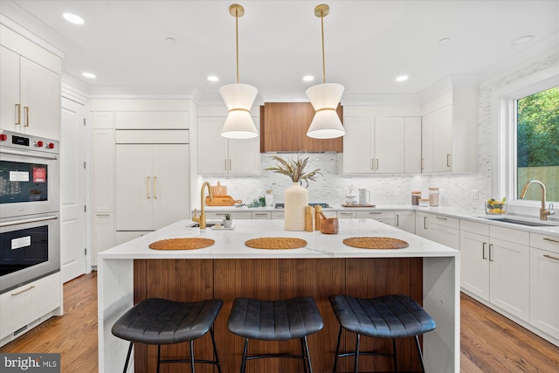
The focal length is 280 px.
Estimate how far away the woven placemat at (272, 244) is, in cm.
161.0
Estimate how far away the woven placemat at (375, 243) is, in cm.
159.2
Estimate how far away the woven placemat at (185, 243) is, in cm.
161.6
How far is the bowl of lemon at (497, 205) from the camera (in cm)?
309.8
